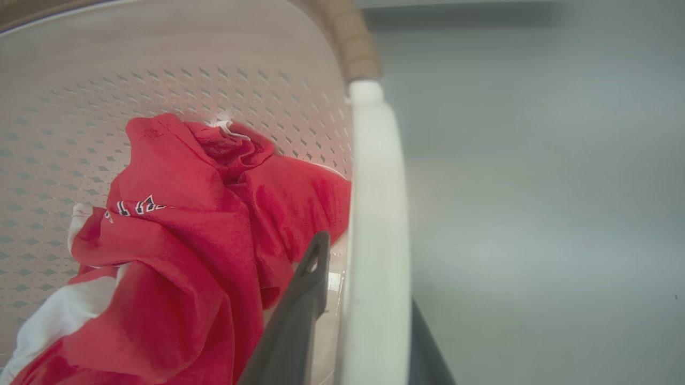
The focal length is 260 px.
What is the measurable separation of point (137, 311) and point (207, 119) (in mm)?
113

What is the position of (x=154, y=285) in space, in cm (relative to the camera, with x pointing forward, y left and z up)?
(12.4, 9.0, -3.4)

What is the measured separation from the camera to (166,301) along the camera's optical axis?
0.410 ft

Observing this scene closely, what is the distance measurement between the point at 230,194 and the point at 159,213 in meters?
0.038

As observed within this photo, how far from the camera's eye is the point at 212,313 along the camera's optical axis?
0.450 feet

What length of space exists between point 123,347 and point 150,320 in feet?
0.044

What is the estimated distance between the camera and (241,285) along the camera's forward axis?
0.156 meters

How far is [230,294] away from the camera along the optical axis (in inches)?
6.10

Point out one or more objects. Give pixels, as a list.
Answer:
- handle (374, 240)

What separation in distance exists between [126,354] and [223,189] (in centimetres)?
9.1

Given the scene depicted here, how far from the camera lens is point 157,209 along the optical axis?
0.144m

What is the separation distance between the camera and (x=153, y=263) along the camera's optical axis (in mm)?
125

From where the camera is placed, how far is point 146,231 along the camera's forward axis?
13.7cm

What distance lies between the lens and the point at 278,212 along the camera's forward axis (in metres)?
0.162

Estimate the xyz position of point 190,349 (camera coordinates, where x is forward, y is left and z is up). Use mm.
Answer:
(126, 75, -66)
